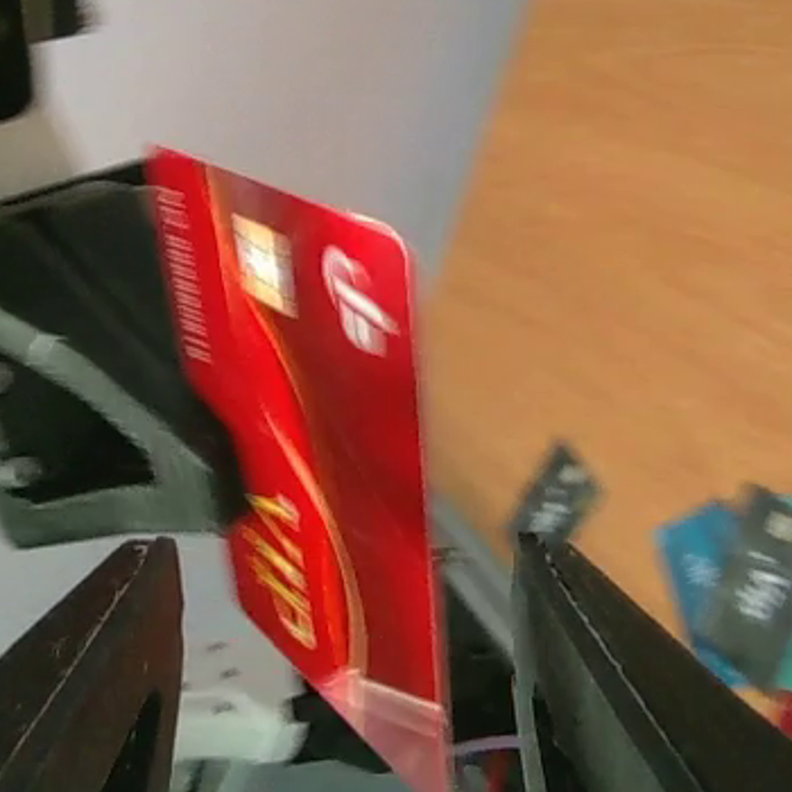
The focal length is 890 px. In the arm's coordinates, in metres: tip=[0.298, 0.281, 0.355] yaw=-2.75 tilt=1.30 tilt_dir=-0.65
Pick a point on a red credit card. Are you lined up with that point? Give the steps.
Red credit card: at (288, 286)
Going straight down, the gripper lands at: (426, 594)
Gap right in the picture ≈ 0.005 m (as if seen from straight overhead; perspective puts the point's pixel left of the landing spot)
Gap up in the picture ≈ 0.033 m
Picture right, in the arm's axes = (cos(yaw), sin(yaw)) = (cos(-2.75), sin(-2.75)) = (-0.924, -0.382)
Picture up, in the arm's axes = (-sin(yaw), cos(yaw)) = (0.382, -0.924)
Move = gap right × picture right + gap up × picture up = 0.005 × (-0.924, -0.382) + 0.033 × (0.382, -0.924) = (0.008, -0.032) m
Target = tip + move = (0.298, 0.281) + (0.008, -0.032) = (0.306, 0.249) m
Length of the move = √(0.008² + (-0.032)²) = 0.033 m
Lined up (within 0.02 m)? 0.033 ≥ 0.02, so no
